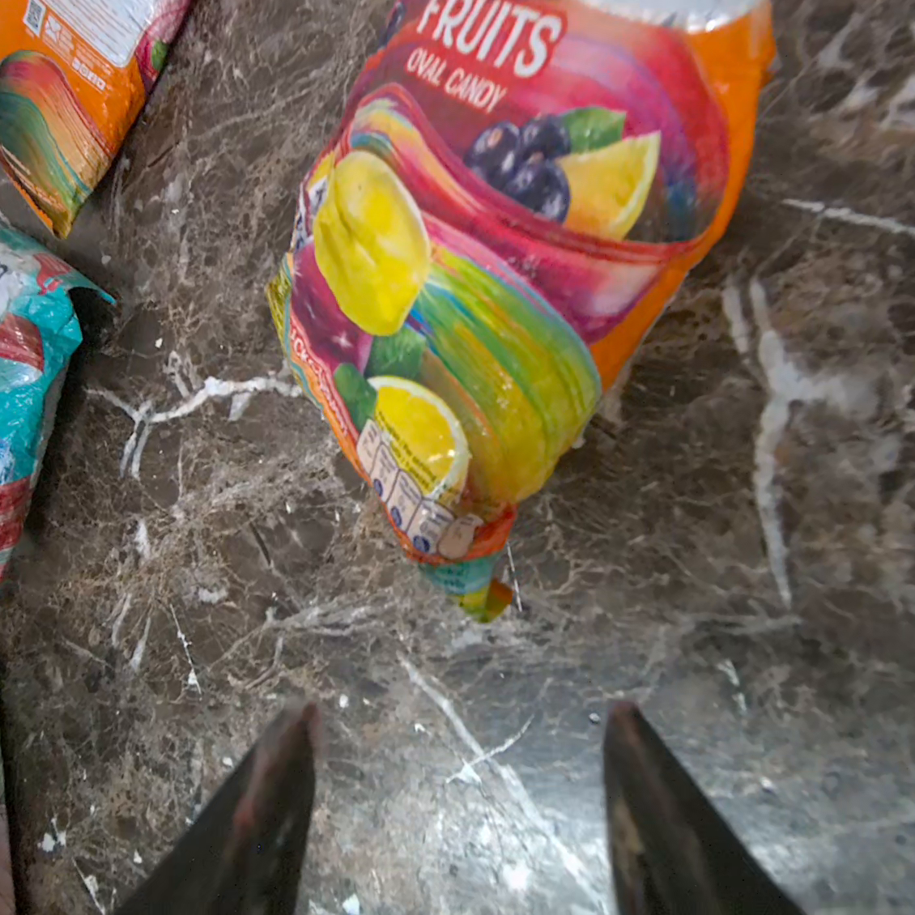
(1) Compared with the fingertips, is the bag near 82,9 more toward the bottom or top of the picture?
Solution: top
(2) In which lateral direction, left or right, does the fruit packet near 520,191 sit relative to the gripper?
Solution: right
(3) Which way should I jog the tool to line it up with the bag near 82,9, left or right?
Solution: left
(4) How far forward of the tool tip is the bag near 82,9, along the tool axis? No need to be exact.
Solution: 8 inches
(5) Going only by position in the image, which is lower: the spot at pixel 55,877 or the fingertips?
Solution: the spot at pixel 55,877
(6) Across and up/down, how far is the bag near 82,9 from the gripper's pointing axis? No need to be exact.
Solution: 6 inches to the left and 5 inches up
